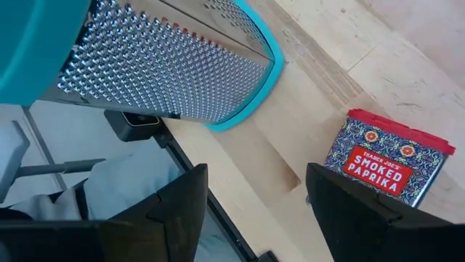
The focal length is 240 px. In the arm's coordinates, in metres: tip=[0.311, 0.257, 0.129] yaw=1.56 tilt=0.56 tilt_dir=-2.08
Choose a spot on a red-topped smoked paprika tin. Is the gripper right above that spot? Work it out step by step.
Red-topped smoked paprika tin: at (388, 164)
Spot straight below the gripper: (310, 140)
Error right in the image ~ 0.058 m
Error up in the image ~ -0.006 m
Image right, in the arm's axes = (cos(yaw), sin(yaw)) = (cos(1.56), sin(1.56)) = (0.011, 1.000)
Image up, in the arm's axes = (-sin(yaw), cos(yaw)) = (-1.000, 0.011)
Move = error right * image right + error up * image up = 0.058 * (0.011, 1.000) + (-0.006) * (-1.000, 0.011) = (0.007, 0.058) m
Goal = tip + move = (0.311, 0.257) + (0.007, 0.058) = (0.318, 0.315) m
Distance to move = sqrt(0.007**2 + 0.058**2) = 0.058 m
Lined up (within 0.02 m)? 0.058 >= 0.02, so no
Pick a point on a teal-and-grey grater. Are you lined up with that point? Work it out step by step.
Teal-and-grey grater: at (160, 65)
Spot straight below the gripper: (310, 140)
Error right in the image ~ -0.057 m
Error up in the image ~ 0.052 m
Image right, in the arm's axes = (cos(yaw), sin(yaw)) = (cos(1.56), sin(1.56)) = (0.011, 1.000)
Image up, in the arm's axes = (-sin(yaw), cos(yaw)) = (-1.000, 0.011)
Move = error right * image right + error up * image up = -0.057 * (0.011, 1.000) + 0.052 * (-1.000, 0.011) = (-0.053, -0.056) m
Goal = tip + move = (0.311, 0.257) + (-0.053, -0.056) = (0.258, 0.201) m
Distance to move = sqrt((-0.053)**2 + (-0.056)**2) = 0.077 m
Lined up (within 0.02 m)? 0.077 >= 0.02, so no
